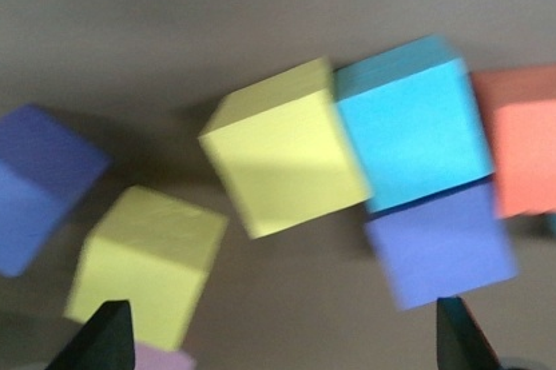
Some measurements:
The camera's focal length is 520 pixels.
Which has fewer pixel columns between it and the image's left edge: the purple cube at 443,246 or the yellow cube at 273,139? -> The yellow cube
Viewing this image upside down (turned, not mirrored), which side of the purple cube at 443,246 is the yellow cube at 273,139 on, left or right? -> Right
